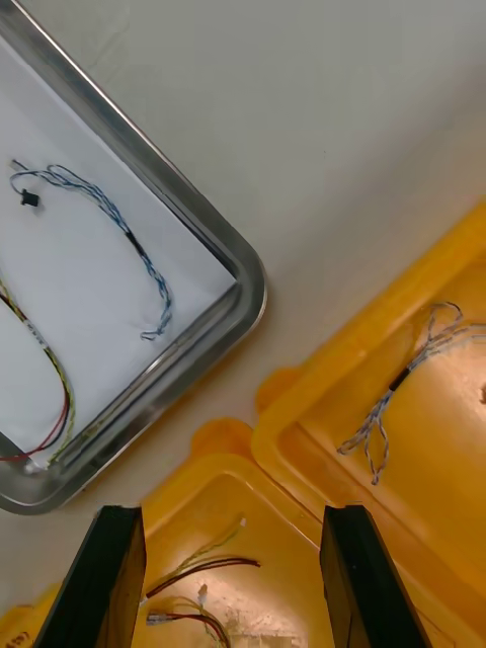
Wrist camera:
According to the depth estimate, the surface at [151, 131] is 26.0 cm from the camera.
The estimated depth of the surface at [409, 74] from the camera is 25.2 cm.
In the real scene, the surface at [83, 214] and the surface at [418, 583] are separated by 33.1 cm, point to point.
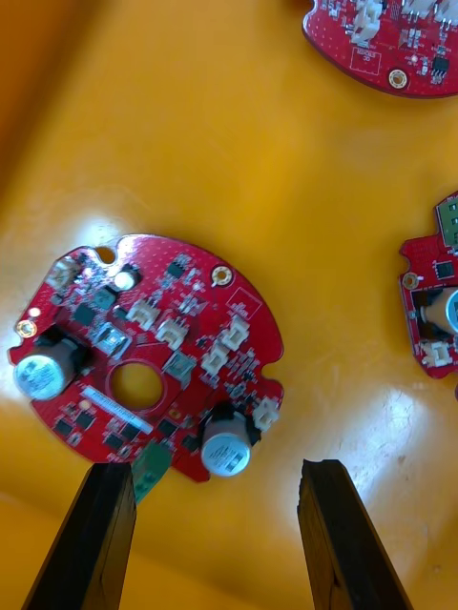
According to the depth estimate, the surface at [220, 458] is 11.9 cm from the camera.
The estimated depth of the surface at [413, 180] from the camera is 13.7 cm.
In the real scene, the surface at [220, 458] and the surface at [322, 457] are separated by 5.3 cm, point to point.
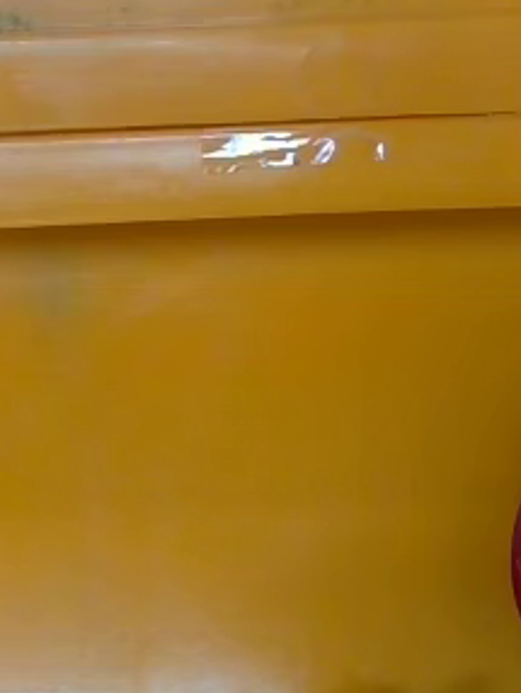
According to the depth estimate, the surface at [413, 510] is 24.8 cm from the camera.
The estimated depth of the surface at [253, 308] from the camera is 23.8 cm.
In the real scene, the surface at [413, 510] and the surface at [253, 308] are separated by 6.8 cm, point to point.
